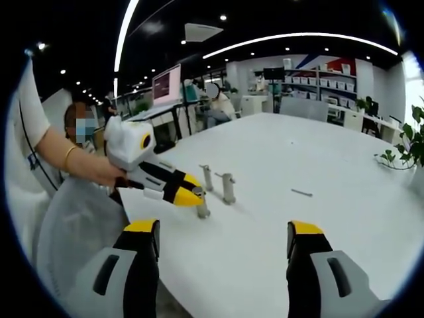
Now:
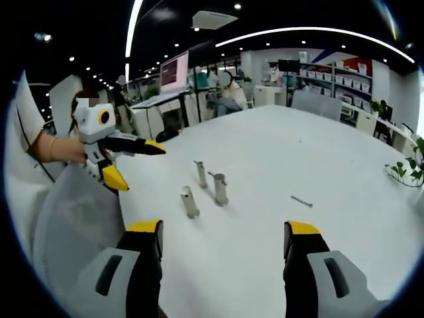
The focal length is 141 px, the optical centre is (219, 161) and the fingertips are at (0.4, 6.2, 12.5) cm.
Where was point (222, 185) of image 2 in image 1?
[231, 183]
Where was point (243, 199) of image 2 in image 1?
[248, 196]
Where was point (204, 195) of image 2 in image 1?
[212, 196]
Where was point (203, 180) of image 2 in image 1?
[208, 183]
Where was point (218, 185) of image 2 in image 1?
[226, 185]
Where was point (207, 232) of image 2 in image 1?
[216, 231]
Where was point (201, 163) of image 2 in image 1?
[207, 167]
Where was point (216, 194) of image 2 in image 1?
[224, 193]
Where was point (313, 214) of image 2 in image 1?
[313, 202]
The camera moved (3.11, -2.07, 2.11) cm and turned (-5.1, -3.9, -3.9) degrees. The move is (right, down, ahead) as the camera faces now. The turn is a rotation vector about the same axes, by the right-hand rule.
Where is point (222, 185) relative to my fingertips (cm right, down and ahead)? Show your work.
In image 1: (231, 183)
Lens distortion: small
Corrected for the turn = (231, 183) rotated by (5.1, 3.9, 3.9) degrees = (239, 171)
Shift in x = 239 − 222 = 17 px
Pixels from centre = 239 − 219 = 20 px
Depth = (focal length × move right − pixels from centre × move ahead) ÷ shift = (141 × 3.11 − 20 × 2.11) ÷ 17 = (438.51 − 42.2) ÷ 17 = 396.31 ÷ 17 = 23.3 cm
Right of the camera ≈ 0.7 cm
Down from the camera ≈ 4.0 cm
From the fingertips = (right, down, depth) − fingertips = (0.7, 4.0, 23.3) − (0.4, 6.2, 12.5) = (0.3, -2.2, 10.8) cm
Between the fingers? no
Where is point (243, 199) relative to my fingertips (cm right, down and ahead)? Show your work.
In image 1: (248, 196)
Lens distortion: small
Corrected for the turn = (248, 196) rotated by (5.1, 3.9, 3.9) degrees = (255, 186)
Shift in y = 186 − 199 = -13 px
Pixels from centre = 186 − 161 = 25 px
Depth = (focal length × move down − pixels from centre × move ahead) ÷ shift = (141 × (-2.07) − 25 × 2.11) ÷ (-13) = (-291.87 − 52.75) ÷ (-13) = -344.62 ÷ (-13) = 26.5 cm
Right of the camera ≈ 4.8 cm
Down from the camera ≈ 7.3 cm
From the fingertips = (right, down, depth) − fingertips = (4.8, 7.3, 26.5) − (0.4, 6.2, 12.5) = (4.4, 1.1, 14.0) cm
Between the fingers? no
